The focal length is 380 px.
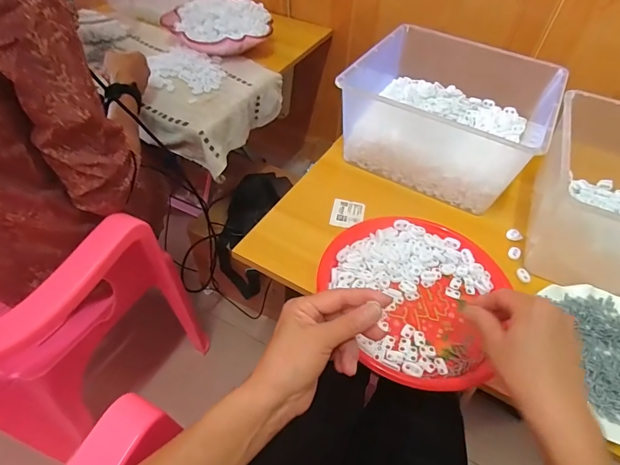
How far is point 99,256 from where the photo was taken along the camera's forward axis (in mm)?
496

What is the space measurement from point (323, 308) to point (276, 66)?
2.316 feet

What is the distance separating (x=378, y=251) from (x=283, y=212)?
0.162 m

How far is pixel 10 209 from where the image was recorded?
44.6 cm

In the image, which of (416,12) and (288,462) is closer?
(288,462)

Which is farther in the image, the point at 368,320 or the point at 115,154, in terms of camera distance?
the point at 115,154

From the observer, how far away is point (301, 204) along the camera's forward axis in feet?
1.974

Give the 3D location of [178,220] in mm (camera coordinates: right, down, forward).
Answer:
(-371, -33, 1065)

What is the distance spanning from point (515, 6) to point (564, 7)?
0.289ft

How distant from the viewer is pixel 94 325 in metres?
0.626

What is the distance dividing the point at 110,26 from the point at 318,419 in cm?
92.0

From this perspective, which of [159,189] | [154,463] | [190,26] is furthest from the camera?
[190,26]

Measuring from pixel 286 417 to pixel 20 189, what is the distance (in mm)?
401

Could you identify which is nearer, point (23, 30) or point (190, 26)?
point (23, 30)

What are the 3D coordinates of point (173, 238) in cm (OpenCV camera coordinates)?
(-38.3, 1.7, 105.7)

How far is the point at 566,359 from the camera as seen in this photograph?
0.934 feet

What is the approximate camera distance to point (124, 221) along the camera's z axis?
0.515 m

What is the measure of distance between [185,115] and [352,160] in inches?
12.78

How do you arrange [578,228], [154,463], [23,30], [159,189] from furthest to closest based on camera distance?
1. [159,189]
2. [578,228]
3. [23,30]
4. [154,463]

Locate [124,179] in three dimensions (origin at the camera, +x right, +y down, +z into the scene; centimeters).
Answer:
(-25.1, -7.1, 51.3)

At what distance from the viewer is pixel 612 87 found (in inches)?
32.00

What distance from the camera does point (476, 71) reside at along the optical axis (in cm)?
85.0

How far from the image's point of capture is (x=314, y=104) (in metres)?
1.181
